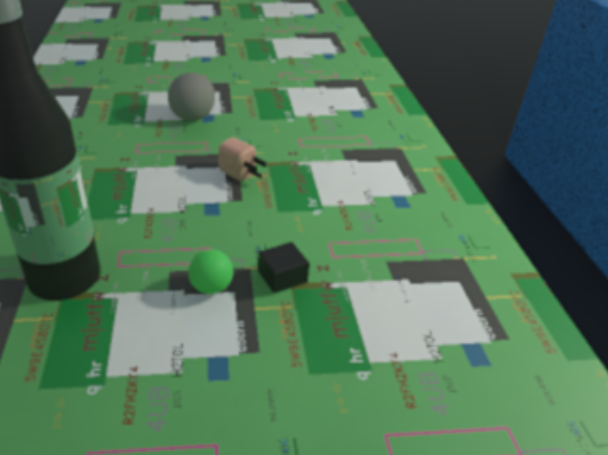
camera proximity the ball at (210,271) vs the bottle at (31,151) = the bottle
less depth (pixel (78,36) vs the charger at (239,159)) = the charger at (239,159)
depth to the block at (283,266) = 0.438 m
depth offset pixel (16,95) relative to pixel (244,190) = -0.230 m
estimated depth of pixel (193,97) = 0.620 m
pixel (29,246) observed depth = 0.386 m
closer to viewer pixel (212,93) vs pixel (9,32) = pixel (9,32)
